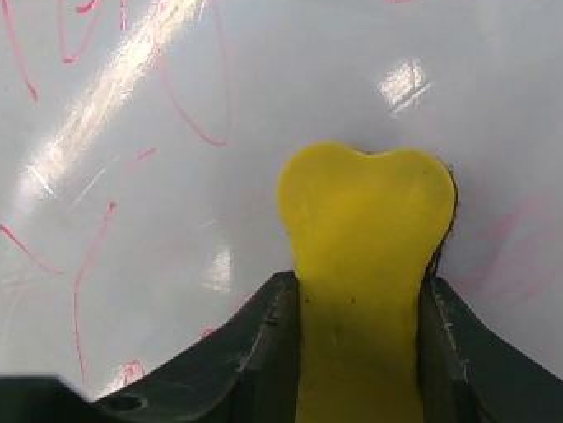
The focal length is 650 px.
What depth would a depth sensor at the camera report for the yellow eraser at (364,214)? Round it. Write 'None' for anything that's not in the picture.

In this image, the depth of the yellow eraser at (364,214) is roughly 13 cm.

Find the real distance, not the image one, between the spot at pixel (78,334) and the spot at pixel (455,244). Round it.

The straight-line distance between the spot at pixel (78,334) and the spot at pixel (455,244) is 10 cm.

